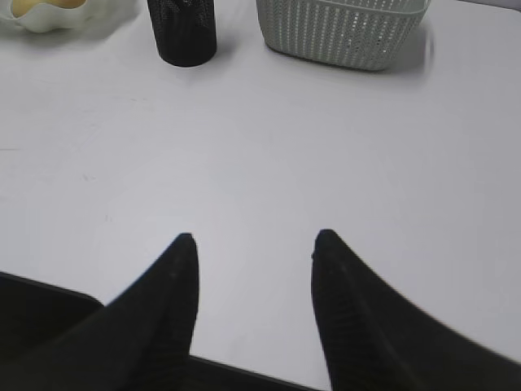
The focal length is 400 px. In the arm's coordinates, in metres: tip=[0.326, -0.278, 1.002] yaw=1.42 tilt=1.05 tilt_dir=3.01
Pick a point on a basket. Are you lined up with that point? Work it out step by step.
Basket: at (361, 34)
Going straight down, the gripper lands at: (263, 386)
Error right in the image ≈ 0.115 m
Error up in the image ≈ 0.341 m
Image right, in the arm's axes = (cos(yaw), sin(yaw)) = (cos(1.42), sin(1.42)) = (0.150, 0.989)
Image up, in the arm's axes = (-sin(yaw), cos(yaw)) = (-0.989, 0.150)
Move = error right · image right + error up · image up = 0.115 · (0.150, 0.989) + 0.341 · (-0.989, 0.150) = (-0.320, 0.165) m
Target = tip + move = (0.326, -0.278) + (-0.320, 0.165) = (0.006, -0.113) m
Length of the move = √((-0.320)² + 0.165²) = 0.360 m
Lined up (within 0.02 m)? 0.360 ≥ 0.02, so no
